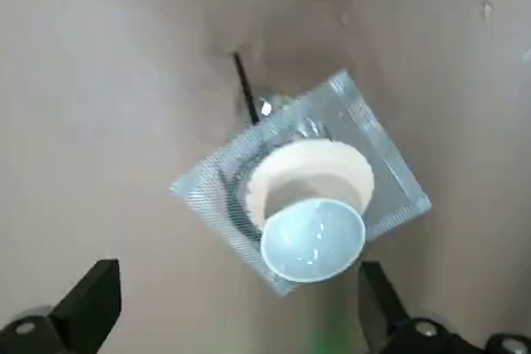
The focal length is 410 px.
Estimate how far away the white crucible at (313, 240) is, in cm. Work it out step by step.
True span ≈ 6.6 cm
Edges: (261, 240), (366, 240)
Apparent span = 366 − 261 = 105 px
Distance from the camera = focal length × true span ÷ apparent span = 410 × 6.6 ÷ 105 = 25.8 cm
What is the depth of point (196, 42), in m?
0.336
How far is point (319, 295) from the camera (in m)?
0.499
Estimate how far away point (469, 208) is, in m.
0.468
